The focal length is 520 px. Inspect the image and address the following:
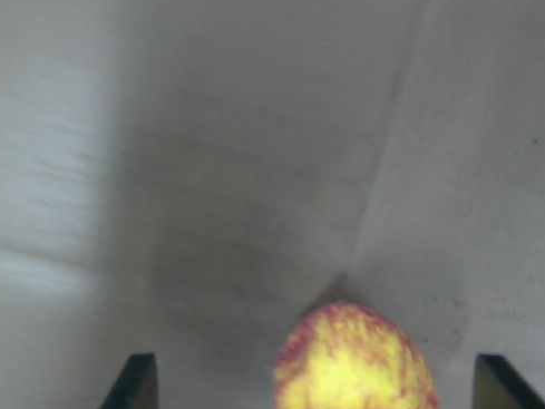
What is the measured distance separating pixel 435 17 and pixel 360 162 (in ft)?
0.211

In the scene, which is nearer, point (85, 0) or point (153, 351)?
point (85, 0)

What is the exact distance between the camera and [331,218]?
225 millimetres

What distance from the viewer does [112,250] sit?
22.6cm

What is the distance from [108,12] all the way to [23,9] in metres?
0.034

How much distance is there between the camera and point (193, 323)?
0.234 m

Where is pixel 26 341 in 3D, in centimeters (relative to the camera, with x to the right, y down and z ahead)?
(-11.3, 6.3, 23.6)

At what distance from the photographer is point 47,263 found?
227 mm

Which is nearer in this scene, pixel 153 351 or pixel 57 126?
pixel 57 126

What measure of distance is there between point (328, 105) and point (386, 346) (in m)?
0.097

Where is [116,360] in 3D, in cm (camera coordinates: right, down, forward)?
(-7.2, 7.2, 23.8)

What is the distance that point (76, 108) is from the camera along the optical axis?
0.697 ft

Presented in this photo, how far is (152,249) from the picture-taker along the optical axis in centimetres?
22.6

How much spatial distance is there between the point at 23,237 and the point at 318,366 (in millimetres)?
138

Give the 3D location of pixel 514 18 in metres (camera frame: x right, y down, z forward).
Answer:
(0.097, -0.074, 0.208)

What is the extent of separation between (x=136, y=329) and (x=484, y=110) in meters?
0.179

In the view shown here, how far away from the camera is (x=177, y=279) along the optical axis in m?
0.229

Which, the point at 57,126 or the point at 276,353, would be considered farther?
the point at 276,353

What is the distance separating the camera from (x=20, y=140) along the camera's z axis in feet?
0.706

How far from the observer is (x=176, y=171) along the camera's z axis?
0.219 meters

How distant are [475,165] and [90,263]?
0.172 m
